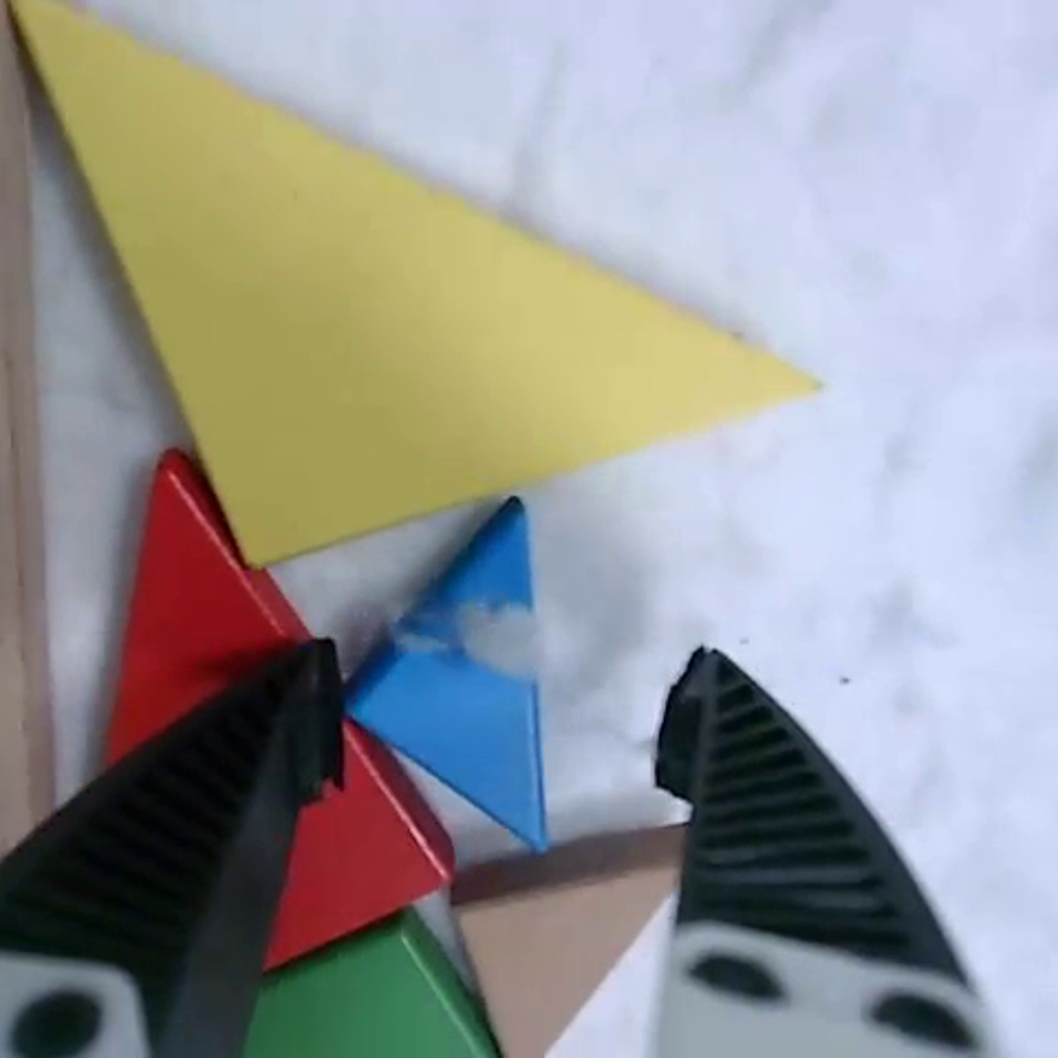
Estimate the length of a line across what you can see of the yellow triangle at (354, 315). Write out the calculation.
Physical size ≈ 4.7 cm
Edges: (241, 546), (421, 180)
Apparent size = √((421 - 241)² + (546 - 180)²) = 408 px
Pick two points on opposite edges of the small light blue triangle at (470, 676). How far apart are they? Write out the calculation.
Physical size ≈ 2.4 cm
Edges: (347, 683), (537, 673)
Apparent size = √((537 - 347)² + (683 - 673)²) = 190 px
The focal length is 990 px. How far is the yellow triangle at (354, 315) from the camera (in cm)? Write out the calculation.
Depth = focal length · physical size / apparent size = 990 · 4.7 / 408 = 11.4 cm
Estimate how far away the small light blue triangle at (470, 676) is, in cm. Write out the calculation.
Depth = focal length · physical size / apparent size = 990 · 2.4 / 190 = 12.5 cm
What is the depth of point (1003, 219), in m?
0.114
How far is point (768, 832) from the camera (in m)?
0.092
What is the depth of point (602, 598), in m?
0.130
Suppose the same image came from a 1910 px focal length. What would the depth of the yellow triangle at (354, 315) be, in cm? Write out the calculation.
Depth = focal length · physical size / apparent size = 1910 · 4.7 / 408 = 22.0 cm
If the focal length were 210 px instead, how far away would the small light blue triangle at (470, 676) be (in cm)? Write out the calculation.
Depth = focal length · physical size / apparent size = 210 · 2.4 / 190 = 2.7 cm
